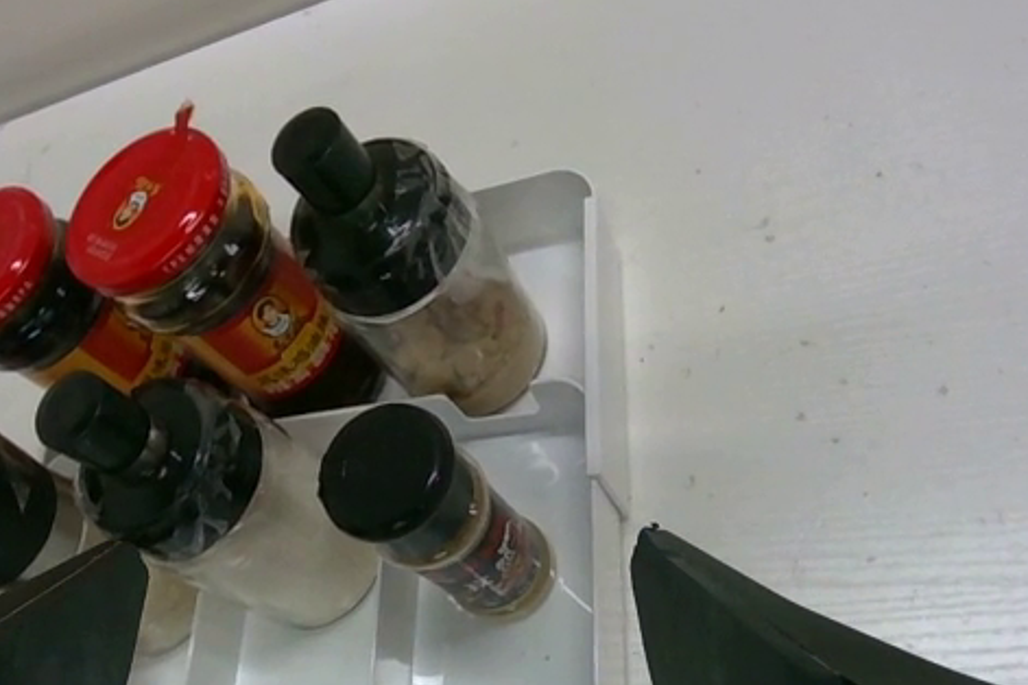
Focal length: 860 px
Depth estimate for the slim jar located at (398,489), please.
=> 9.1 in.
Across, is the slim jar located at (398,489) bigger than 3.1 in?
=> No.
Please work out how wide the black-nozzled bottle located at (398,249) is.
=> 2.3 in.
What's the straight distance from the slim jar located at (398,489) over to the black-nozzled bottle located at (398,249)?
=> 3.3 in.
